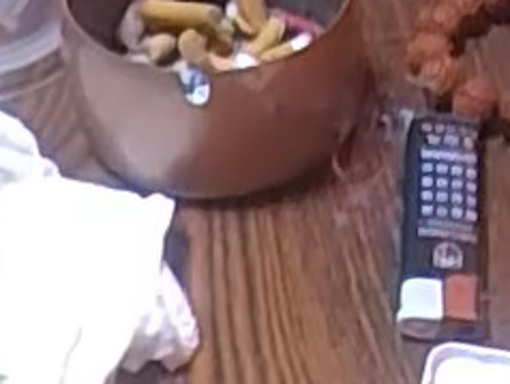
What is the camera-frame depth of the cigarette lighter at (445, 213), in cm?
37.0
